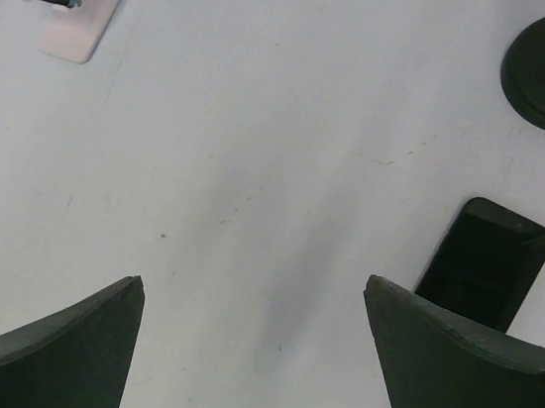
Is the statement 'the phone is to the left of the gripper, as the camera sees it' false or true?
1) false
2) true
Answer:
1
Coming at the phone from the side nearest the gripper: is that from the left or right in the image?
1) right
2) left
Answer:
2
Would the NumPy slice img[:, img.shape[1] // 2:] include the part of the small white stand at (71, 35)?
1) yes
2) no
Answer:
2
